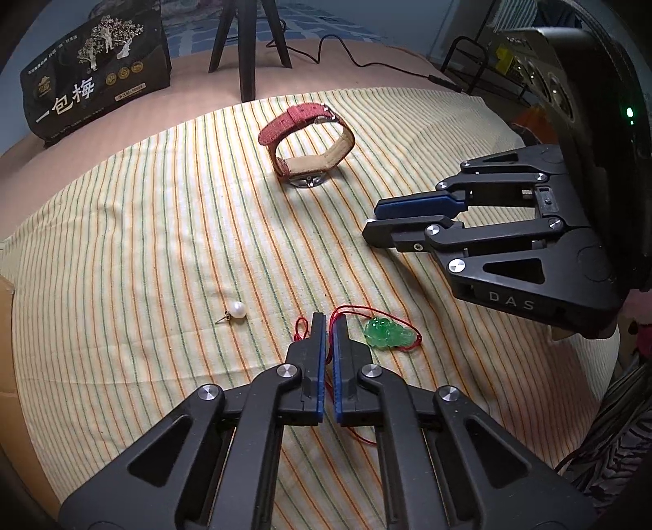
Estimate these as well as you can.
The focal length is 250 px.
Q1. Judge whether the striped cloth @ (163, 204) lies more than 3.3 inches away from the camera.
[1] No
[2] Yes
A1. 2

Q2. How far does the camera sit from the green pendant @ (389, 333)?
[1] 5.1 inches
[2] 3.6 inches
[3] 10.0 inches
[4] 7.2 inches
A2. 1

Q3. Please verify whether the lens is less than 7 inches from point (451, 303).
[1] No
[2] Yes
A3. 2

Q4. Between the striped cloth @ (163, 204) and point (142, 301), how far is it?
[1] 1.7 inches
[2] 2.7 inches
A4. 2

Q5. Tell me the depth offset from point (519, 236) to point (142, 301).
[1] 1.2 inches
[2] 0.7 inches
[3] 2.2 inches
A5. 1

